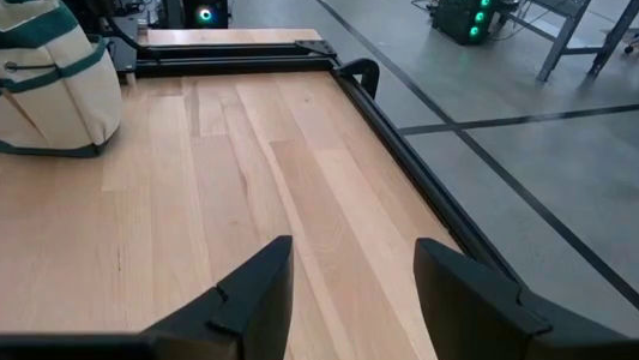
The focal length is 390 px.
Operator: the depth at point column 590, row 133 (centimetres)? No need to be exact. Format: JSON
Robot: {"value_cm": 240}
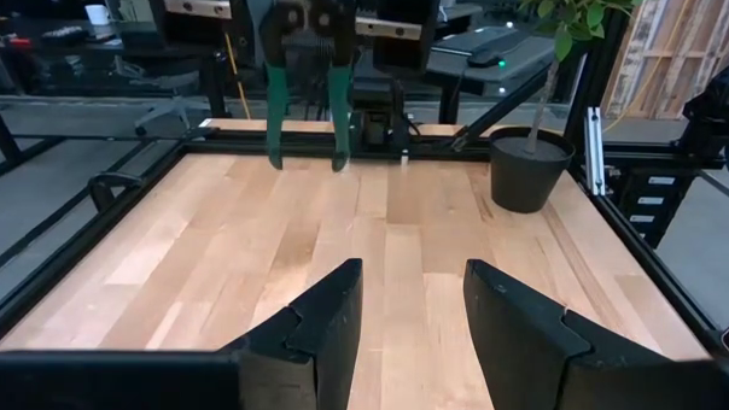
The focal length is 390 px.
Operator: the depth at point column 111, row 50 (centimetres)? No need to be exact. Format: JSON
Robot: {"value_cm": 184}
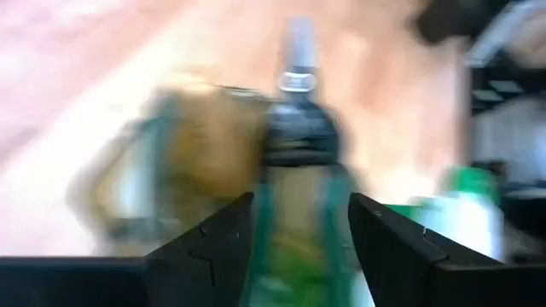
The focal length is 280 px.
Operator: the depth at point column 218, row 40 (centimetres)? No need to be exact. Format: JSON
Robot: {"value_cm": 32}
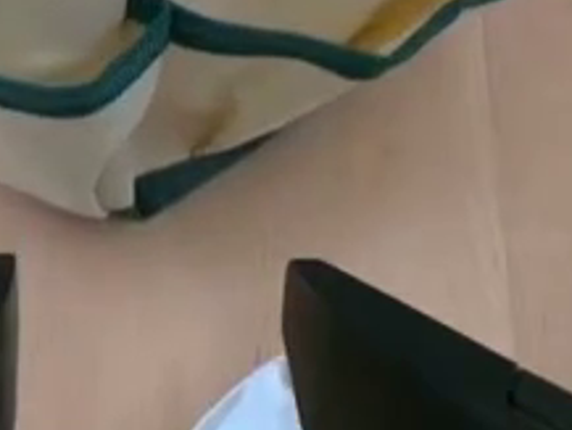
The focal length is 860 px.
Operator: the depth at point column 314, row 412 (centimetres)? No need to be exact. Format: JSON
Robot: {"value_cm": 10}
